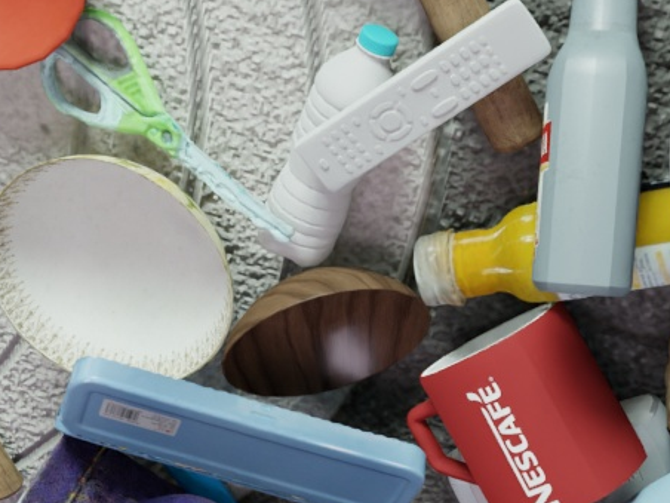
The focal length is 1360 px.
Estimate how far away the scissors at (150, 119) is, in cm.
72.1
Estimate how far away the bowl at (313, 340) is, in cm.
75.7
